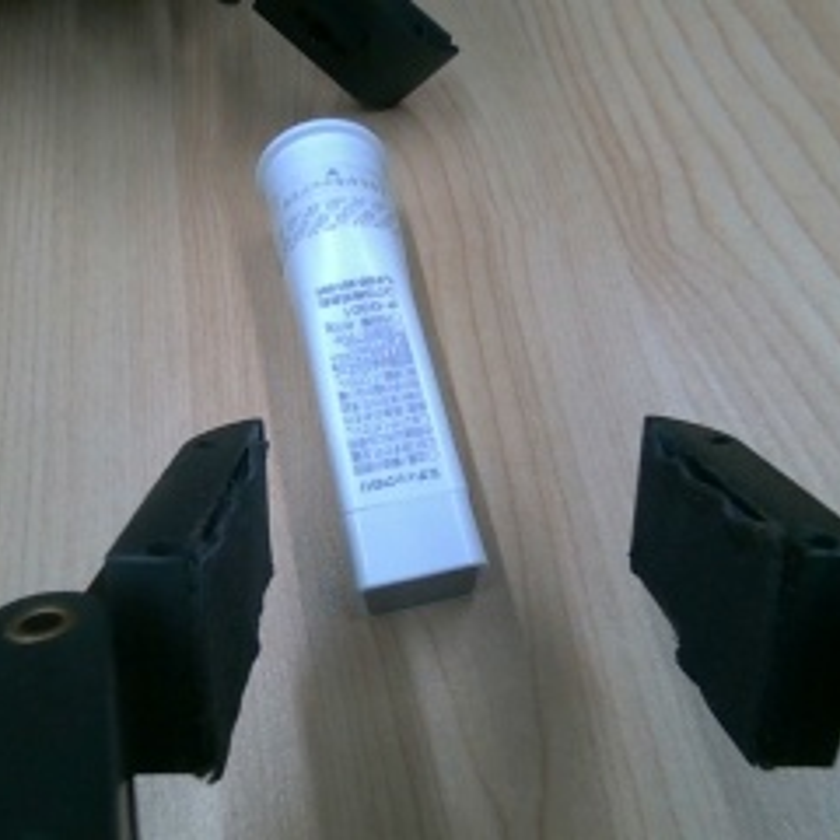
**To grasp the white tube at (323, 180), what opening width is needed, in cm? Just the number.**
1.8

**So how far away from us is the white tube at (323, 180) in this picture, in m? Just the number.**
0.136

